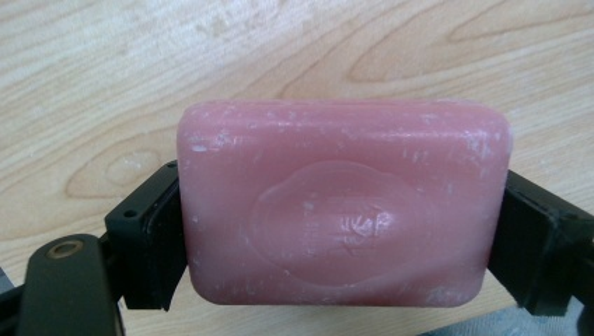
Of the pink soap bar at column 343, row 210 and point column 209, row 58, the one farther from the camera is point column 209, row 58.
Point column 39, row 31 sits 4.4 in from the camera.
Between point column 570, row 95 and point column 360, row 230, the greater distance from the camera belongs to point column 570, row 95.
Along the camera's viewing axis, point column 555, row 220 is 2.4 in out.
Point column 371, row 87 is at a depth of 4.6 in.
